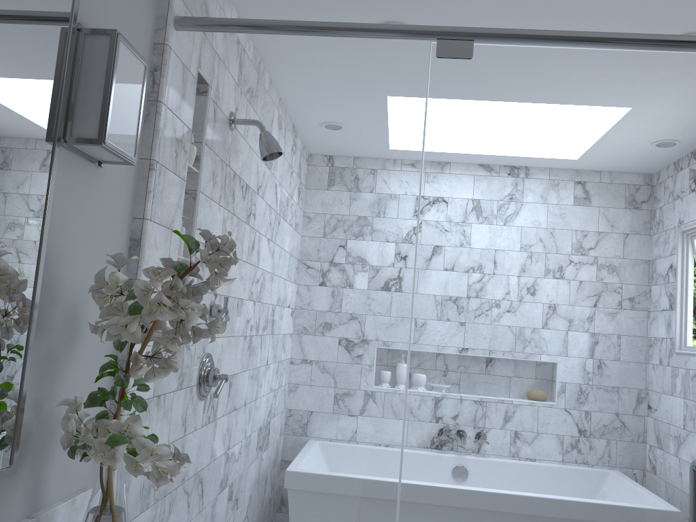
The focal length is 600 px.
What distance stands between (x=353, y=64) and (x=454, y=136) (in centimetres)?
139

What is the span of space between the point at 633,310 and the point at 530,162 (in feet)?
6.15

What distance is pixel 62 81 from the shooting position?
1193 mm

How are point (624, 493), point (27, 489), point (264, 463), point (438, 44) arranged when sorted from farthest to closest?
point (264, 463) > point (624, 493) > point (438, 44) > point (27, 489)

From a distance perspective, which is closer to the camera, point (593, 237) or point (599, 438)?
point (599, 438)

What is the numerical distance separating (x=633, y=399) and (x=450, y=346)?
5.38ft

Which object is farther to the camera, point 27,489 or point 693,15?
point 693,15

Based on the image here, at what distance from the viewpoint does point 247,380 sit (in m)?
5.01

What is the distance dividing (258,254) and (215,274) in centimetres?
455

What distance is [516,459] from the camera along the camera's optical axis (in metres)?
5.10

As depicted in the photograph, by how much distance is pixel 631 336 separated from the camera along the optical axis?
219 inches

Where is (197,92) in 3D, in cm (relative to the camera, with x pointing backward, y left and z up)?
(-568, 142, 159)

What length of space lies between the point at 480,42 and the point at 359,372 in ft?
14.6

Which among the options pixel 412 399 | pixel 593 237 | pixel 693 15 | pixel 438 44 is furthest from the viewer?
pixel 593 237

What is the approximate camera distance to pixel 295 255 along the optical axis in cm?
639

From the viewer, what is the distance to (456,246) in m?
6.25

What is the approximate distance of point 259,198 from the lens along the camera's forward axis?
19.1 feet

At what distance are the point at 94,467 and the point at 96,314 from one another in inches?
15.2

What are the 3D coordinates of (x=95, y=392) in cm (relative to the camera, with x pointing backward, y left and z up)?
(-120, 50, -26)

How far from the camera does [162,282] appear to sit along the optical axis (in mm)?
1092

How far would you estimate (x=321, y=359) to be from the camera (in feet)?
19.4

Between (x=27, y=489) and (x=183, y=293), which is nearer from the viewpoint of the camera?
(x=183, y=293)

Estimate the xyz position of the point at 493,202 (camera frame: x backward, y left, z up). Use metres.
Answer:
(-6.43, -1.56, 0.63)
